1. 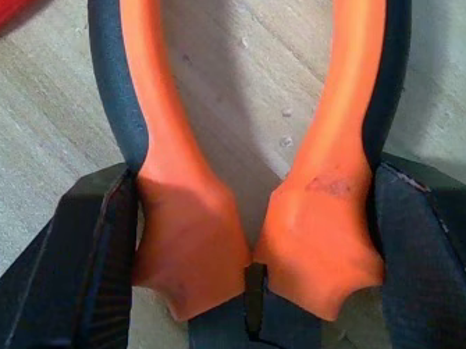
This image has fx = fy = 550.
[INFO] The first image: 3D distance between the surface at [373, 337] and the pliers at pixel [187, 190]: 42 mm
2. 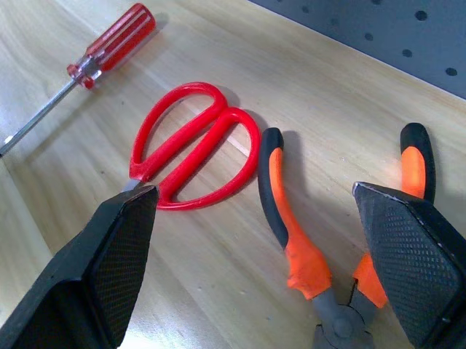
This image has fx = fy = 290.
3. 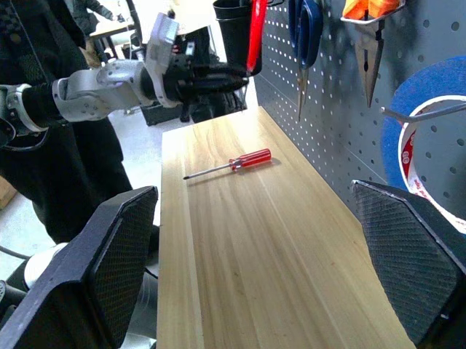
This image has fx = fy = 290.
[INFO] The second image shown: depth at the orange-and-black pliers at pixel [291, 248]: 137 mm
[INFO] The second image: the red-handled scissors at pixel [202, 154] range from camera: 182 mm
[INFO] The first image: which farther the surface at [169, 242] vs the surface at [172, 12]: the surface at [172, 12]
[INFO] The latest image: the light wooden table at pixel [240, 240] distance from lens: 419 mm
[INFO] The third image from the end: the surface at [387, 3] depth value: 98 mm
